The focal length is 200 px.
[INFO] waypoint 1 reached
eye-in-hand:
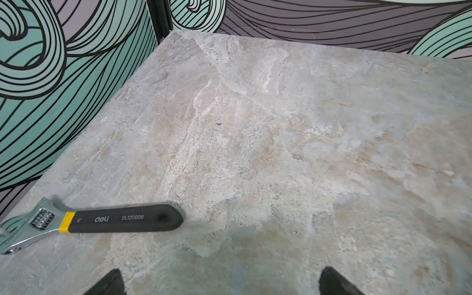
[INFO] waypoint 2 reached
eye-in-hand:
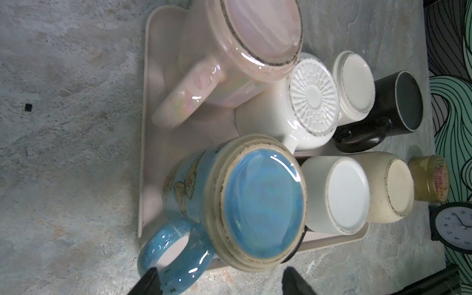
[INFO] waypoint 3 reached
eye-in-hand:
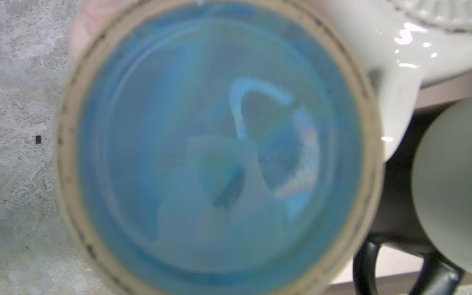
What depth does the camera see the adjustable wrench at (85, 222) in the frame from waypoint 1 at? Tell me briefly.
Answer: I'd say 0.158m.
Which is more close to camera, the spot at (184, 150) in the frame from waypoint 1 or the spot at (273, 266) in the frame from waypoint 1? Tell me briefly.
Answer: The spot at (273, 266) in the frame from waypoint 1 is closest.
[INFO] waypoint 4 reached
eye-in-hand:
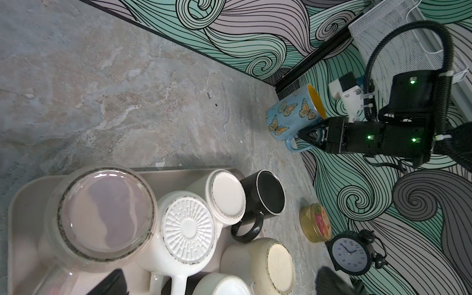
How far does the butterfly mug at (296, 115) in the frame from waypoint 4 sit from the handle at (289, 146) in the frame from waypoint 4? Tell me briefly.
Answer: Around 0.079m.
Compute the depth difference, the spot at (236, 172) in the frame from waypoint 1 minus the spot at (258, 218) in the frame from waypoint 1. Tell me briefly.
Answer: I'd say 0.029m.
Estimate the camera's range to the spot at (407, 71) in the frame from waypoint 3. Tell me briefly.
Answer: I'd say 0.087m.
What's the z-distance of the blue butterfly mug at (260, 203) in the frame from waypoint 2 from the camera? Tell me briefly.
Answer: Roughly 0.119m from the viewpoint.
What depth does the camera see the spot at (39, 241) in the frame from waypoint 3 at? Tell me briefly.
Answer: It's 0.145m away.
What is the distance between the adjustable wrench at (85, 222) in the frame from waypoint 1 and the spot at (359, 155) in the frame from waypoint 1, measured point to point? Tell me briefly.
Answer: Best guess: 0.268m.
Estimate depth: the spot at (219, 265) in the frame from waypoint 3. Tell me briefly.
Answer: The spot at (219, 265) in the frame from waypoint 3 sits about 0.060m away.
